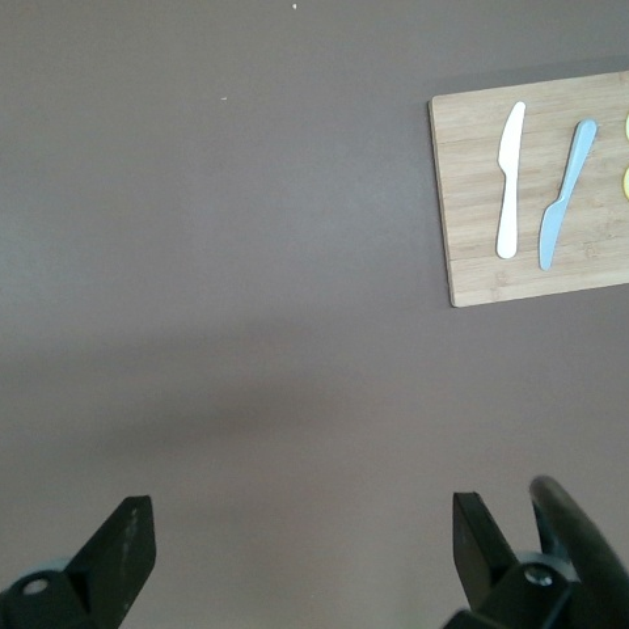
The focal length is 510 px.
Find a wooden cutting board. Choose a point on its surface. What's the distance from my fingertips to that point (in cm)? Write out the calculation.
Where the fingertips would meet: at (302, 501), depth ≈ 16.4 cm
Wooden cutting board: at (613, 241), depth ≈ 58.4 cm
Forward = object depth - fingertip depth = 58.4 - 16.4 = 42.0 cm
Right of the fingertips ≈ 33.3 cm
Down from the fingertips ≈ -14.7 cm
Total distance = √(forward² + right² + down²) = √(42.0² + 33.3² + (-14.7)²) = 55.6 cm
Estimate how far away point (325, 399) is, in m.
0.605
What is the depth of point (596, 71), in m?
0.570
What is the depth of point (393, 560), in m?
0.631
